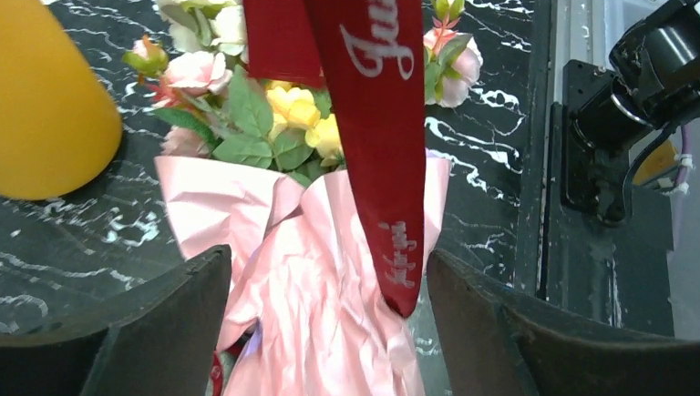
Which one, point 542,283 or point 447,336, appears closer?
point 447,336

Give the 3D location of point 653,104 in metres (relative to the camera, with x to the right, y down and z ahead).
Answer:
(0.256, -0.079, 0.342)

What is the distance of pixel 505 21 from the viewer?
50.6 centimetres

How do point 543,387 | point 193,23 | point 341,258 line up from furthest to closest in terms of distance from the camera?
point 193,23 > point 341,258 > point 543,387

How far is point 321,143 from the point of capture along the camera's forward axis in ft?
1.02

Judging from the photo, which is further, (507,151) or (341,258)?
(507,151)

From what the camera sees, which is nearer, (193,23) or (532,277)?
(193,23)

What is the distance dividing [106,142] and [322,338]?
0.24 meters

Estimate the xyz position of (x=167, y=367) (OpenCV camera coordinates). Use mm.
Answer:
(-43, 40, 90)

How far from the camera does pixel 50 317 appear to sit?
280mm

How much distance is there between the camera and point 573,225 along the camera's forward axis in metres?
0.39

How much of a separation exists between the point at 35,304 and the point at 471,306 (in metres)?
0.33

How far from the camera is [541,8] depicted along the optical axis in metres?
0.53

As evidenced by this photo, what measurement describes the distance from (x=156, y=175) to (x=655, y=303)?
46.8 centimetres

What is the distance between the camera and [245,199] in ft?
0.89

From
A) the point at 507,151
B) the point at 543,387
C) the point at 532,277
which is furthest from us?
the point at 507,151

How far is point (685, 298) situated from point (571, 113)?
0.693ft

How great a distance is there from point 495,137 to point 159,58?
0.33 m

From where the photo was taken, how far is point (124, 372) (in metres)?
0.07

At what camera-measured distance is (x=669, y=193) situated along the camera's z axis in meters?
0.42

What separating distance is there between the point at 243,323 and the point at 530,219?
286mm

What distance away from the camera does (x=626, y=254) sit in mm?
385

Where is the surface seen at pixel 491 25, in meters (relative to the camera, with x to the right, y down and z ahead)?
(0.175, -0.213, 0.497)
